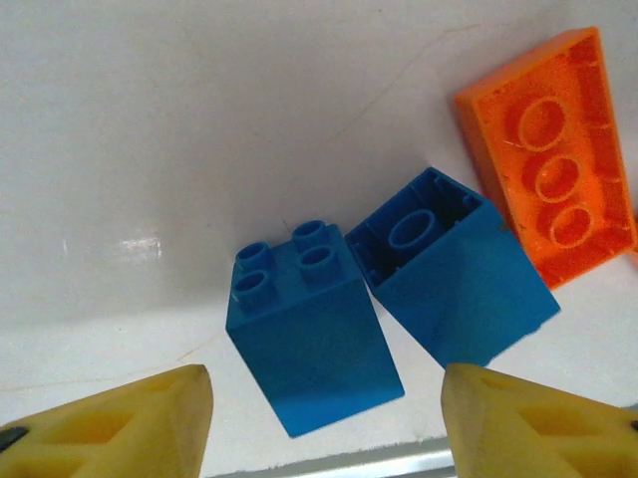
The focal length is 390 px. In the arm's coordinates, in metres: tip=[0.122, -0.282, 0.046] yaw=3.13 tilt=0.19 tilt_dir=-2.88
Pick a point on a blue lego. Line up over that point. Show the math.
Blue lego: pixel (304, 329)
Where the gripper would land: (325, 383)
Offset right in the image ≈ -0.004 m
Offset up in the image ≈ 0.016 m
Image right, in the arm's axes = (cos(yaw), sin(yaw)) = (cos(3.13), sin(3.13)) = (-1.000, 0.012)
Image up, in the arm's axes = (-sin(yaw), cos(yaw)) = (-0.012, -1.000)
Move = offset right · image right + offset up · image up = -0.004 · (-1.000, 0.012) + 0.016 · (-0.012, -1.000) = (0.004, -0.016) m
Goal = tip + move = (0.122, -0.282) + (0.004, -0.016) = (0.126, -0.298) m
Length of the move = √(0.004² + (-0.016)²) = 0.016 m
Lined up to begin with (within 0.02 m)? 0.016 < 0.02, so yes
